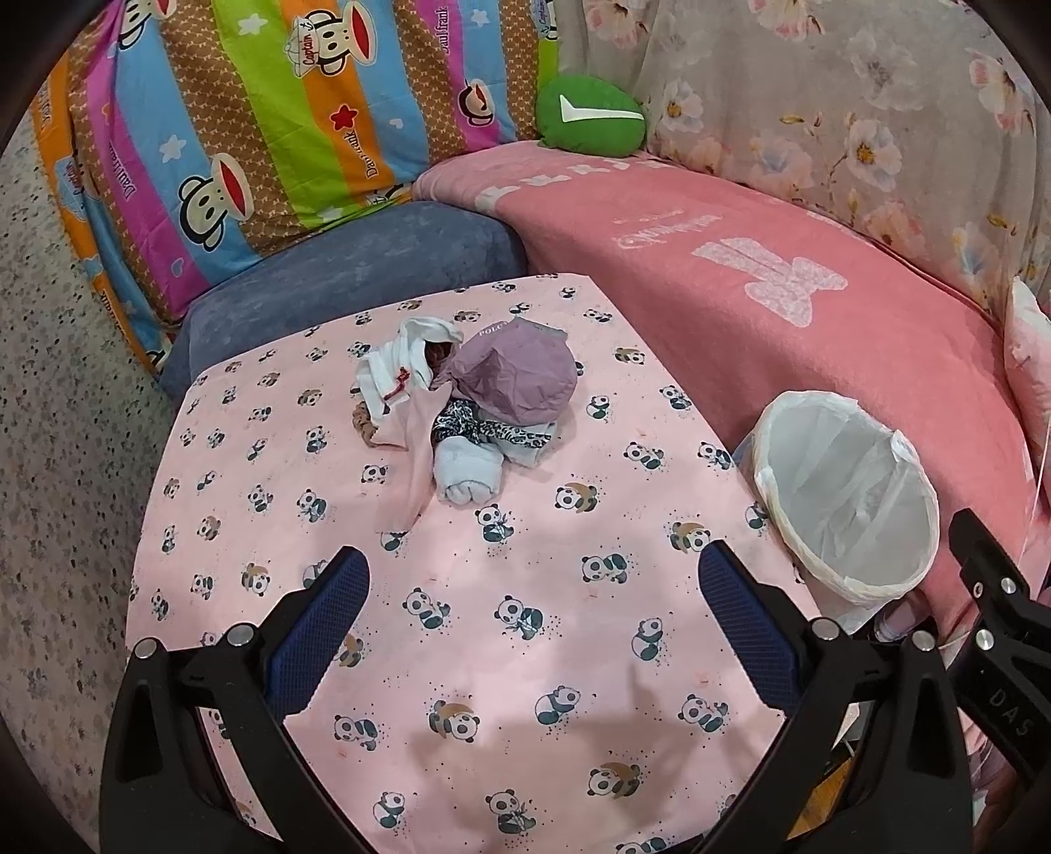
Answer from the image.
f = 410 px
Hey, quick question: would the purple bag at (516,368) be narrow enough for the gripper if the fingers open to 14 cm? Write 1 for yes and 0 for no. 1
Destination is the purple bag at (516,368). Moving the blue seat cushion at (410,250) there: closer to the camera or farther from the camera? closer
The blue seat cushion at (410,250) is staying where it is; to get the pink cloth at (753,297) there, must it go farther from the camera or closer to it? farther
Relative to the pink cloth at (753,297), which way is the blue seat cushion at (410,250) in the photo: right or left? left
